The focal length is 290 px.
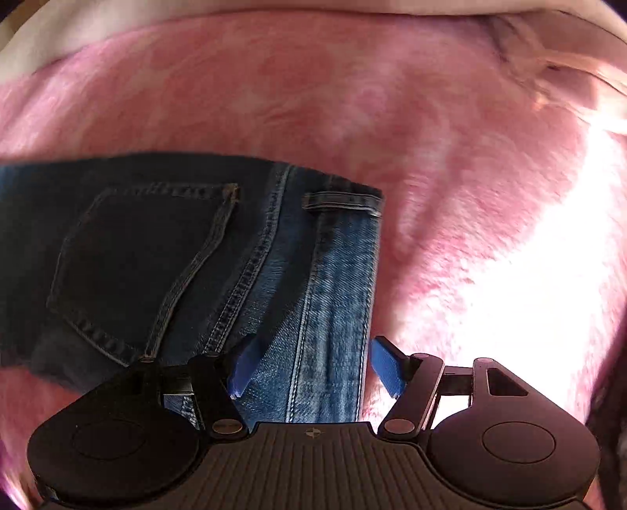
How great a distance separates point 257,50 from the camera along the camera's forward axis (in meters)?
0.313

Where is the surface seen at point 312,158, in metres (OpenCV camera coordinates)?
(0.005, -0.113, 0.265)

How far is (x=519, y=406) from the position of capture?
0.054 meters

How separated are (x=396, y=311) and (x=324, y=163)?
150 millimetres

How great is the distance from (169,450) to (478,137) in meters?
0.386

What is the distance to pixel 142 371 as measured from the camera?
2.97 inches

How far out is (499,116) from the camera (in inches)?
11.40

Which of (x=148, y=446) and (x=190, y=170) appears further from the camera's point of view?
(x=190, y=170)

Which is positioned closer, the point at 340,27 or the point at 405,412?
the point at 405,412

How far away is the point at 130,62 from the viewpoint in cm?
33.3

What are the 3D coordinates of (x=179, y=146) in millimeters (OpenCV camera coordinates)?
(-138, -139, 271)

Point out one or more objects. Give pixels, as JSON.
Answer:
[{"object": "jeans", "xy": [220, 275]}, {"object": "back pocket", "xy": [145, 255]}]

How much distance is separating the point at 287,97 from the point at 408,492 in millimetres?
347

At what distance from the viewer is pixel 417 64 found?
309 mm

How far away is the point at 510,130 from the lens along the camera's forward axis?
0.284 m

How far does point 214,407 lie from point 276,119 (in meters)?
0.289

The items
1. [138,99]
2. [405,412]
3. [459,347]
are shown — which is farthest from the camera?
[138,99]

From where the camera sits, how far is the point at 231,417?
0.200 ft
